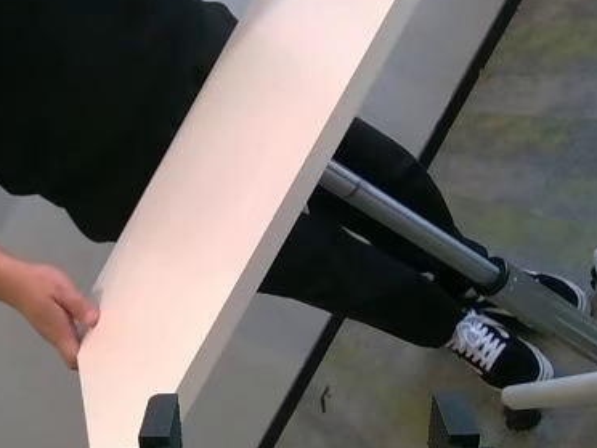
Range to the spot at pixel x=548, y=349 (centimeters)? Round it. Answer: 116 cm.
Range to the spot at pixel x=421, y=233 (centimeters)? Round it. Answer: 66 cm.
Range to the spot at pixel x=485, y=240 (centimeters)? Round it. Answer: 142 cm.
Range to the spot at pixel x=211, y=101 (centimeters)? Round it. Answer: 72 cm.
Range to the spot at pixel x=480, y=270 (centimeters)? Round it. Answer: 70 cm.
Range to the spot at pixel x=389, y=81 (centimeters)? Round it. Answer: 165 cm.
